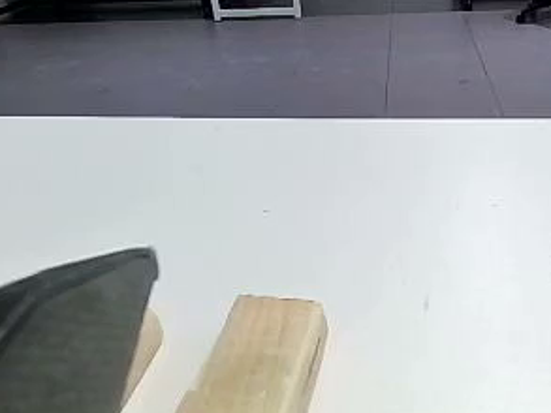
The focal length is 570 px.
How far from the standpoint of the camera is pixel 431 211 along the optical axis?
0.977 ft

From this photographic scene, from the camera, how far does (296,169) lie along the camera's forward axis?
355mm

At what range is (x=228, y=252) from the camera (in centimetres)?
29.5

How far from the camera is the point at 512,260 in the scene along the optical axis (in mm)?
255

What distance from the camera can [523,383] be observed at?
0.651ft

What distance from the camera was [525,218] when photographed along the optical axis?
27.9 centimetres

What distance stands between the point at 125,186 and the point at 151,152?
0.138 ft

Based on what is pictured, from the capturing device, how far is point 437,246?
27.2 centimetres

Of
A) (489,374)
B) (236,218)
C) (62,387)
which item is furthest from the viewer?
(236,218)

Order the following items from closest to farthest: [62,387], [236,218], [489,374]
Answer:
[62,387] < [489,374] < [236,218]

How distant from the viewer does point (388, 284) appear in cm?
25.5

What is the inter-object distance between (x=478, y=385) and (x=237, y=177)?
20.0cm

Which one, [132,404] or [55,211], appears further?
[55,211]

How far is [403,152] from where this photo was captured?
355mm

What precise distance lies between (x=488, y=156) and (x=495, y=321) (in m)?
0.141

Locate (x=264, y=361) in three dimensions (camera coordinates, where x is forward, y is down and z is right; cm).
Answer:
(19.9, 5.3, -0.3)

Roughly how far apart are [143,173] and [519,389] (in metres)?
0.260

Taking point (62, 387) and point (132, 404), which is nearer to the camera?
point (62, 387)

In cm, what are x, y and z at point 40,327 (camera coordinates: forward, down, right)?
(7.2, 1.4, -2.6)

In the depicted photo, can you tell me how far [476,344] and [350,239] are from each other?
91 mm

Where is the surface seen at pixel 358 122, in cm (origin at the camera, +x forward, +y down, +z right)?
(39.9, -5.9, 5.8)

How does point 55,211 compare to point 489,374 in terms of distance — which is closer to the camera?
point 489,374

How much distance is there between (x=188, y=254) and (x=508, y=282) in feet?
0.515
